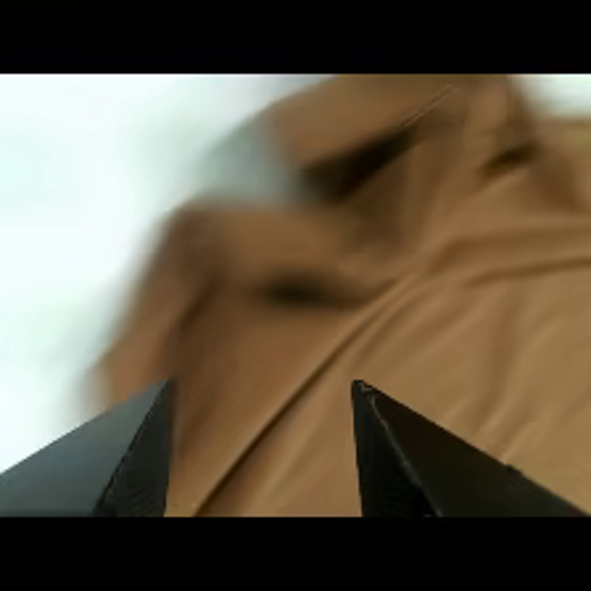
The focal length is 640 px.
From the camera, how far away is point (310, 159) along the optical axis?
304 millimetres

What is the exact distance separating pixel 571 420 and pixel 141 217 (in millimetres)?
326

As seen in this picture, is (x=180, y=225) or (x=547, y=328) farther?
(x=547, y=328)

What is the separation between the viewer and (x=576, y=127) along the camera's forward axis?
37.0 centimetres

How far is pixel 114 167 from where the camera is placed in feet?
0.89

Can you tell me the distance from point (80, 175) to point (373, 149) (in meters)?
0.14

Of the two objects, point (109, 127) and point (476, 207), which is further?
point (476, 207)

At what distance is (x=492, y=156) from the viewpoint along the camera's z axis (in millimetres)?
354

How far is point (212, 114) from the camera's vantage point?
11.08 inches

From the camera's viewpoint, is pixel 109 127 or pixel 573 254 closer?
pixel 109 127

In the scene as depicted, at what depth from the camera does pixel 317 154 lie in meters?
0.30

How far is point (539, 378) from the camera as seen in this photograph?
41.2 cm

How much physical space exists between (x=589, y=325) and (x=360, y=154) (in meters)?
0.21

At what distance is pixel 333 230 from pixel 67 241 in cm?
12.7

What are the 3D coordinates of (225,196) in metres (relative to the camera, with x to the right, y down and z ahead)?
(-0.023, -0.051, 0.294)

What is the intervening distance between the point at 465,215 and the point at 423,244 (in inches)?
1.34

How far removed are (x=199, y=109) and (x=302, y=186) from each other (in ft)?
0.20

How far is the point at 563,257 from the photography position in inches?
15.45

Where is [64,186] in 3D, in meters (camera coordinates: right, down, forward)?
(-0.088, -0.050, 0.264)

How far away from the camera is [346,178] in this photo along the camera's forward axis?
317mm

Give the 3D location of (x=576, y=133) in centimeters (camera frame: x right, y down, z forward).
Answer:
(17.6, -10.1, 37.1)
